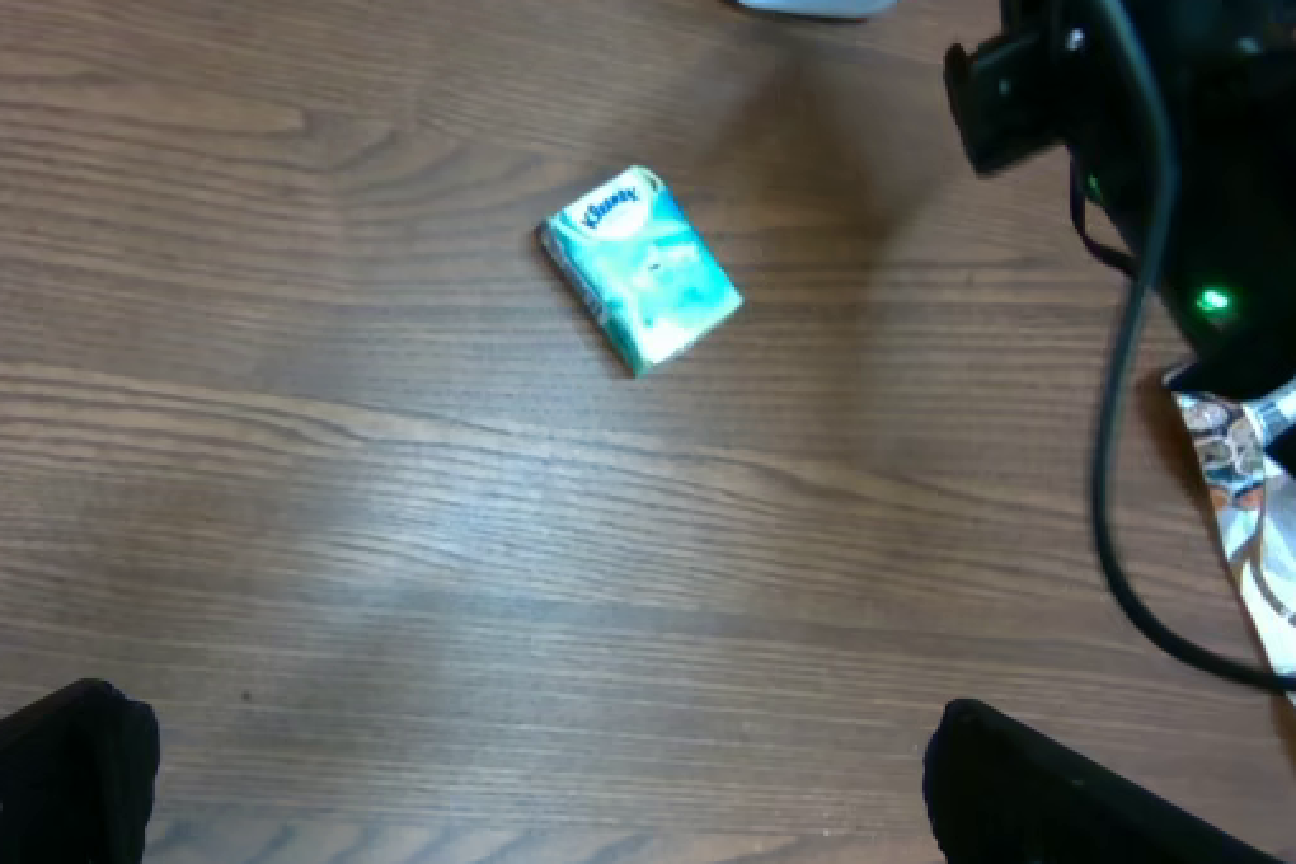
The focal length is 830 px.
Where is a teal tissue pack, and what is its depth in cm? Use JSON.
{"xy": [623, 245], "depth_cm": 33.7}
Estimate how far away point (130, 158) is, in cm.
32.6
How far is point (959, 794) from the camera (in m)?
0.089
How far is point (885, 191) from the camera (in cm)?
40.2
